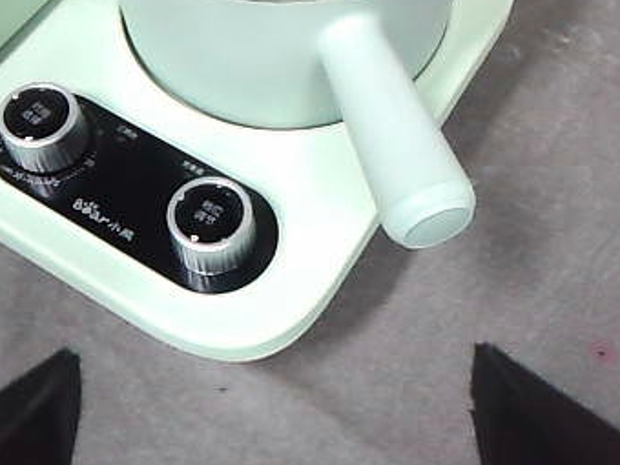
Q: Depth of the spot at (557, 279) from the viewer?
A: approximately 38.3 cm
Q: Which one is less deep in the scene, the spot at (121, 299) or the spot at (573, 214)?
A: the spot at (121, 299)
Q: Which is further off, the spot at (546, 203) or the spot at (19, 429)?
A: the spot at (546, 203)
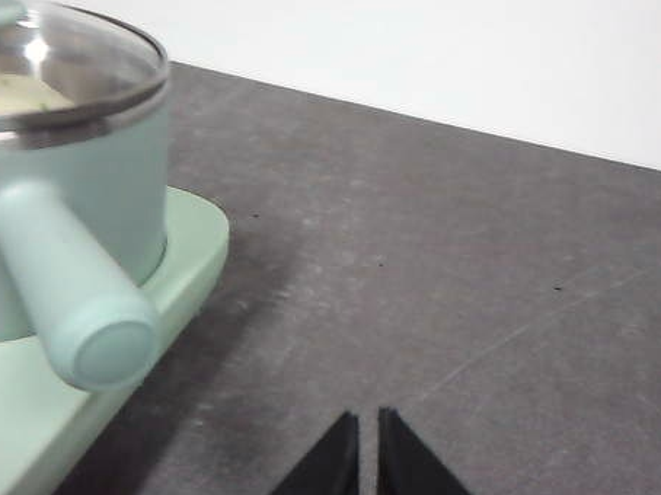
Q: Depth of the spot at (603, 383) from the viewer?
A: approximately 37.7 cm
Q: Which one is less deep in the scene, the spot at (200, 34) or the spot at (390, 201)?
A: the spot at (390, 201)
Q: Which is further off, the spot at (179, 86) or the spot at (402, 236)?
A: the spot at (179, 86)
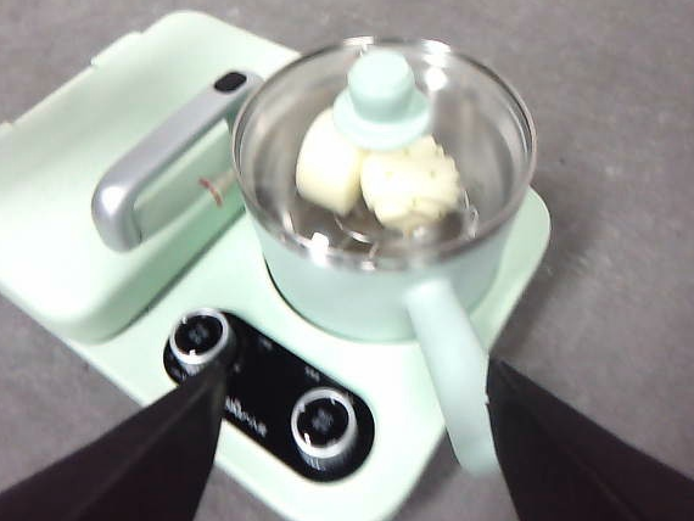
Q: Depth of the spot at (451, 194) from the viewer?
A: approximately 29.8 cm
Q: Which one is less deep in the scene, the spot at (84, 488) or the spot at (230, 177)?
A: the spot at (84, 488)
Q: Which is further off, the spot at (202, 479) or the spot at (273, 127)?
A: the spot at (273, 127)
